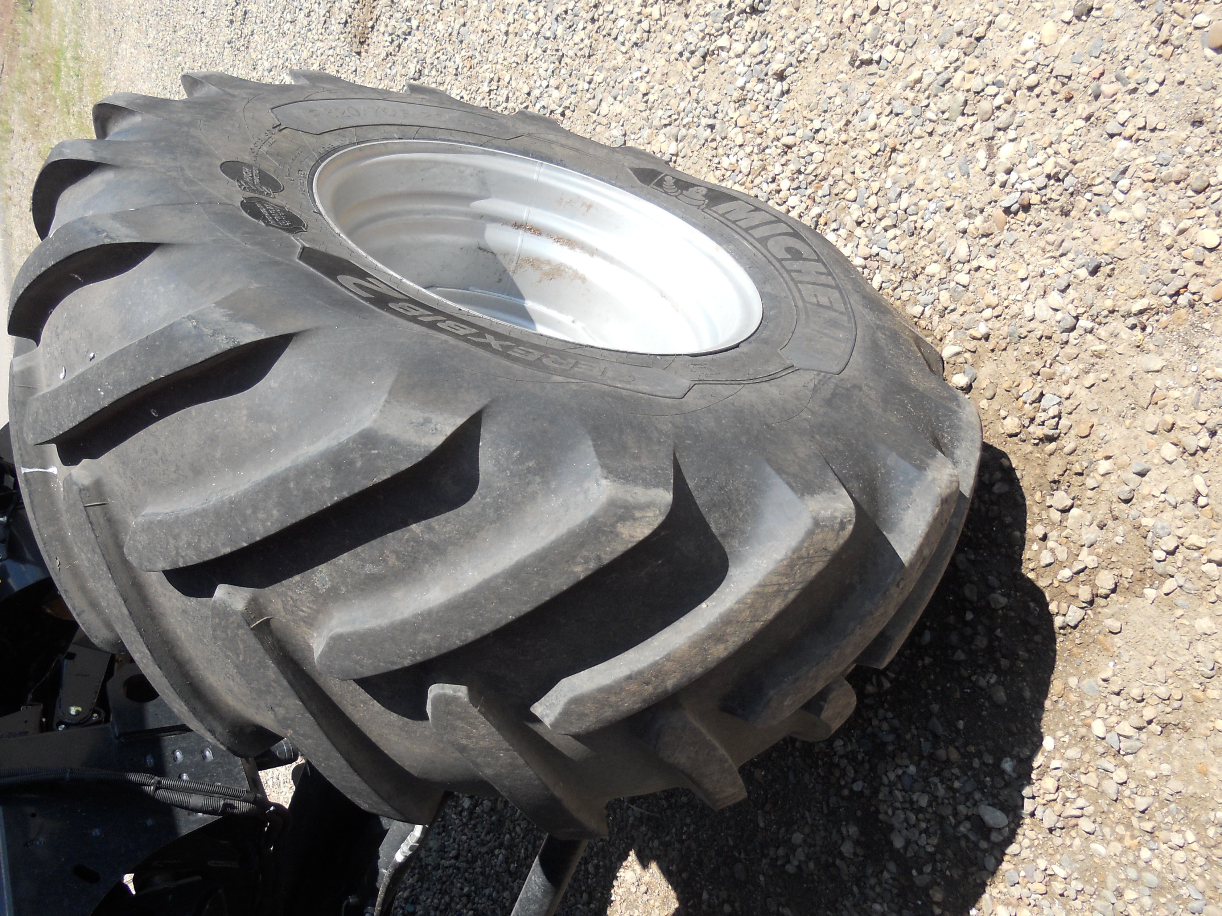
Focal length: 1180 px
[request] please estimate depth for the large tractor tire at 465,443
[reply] 1.77 m
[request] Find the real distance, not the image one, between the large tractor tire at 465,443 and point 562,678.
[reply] 0.39 m
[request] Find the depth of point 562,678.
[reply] 1.79 m
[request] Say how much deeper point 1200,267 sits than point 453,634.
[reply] 0.69 m
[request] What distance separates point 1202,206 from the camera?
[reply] 2.43 m
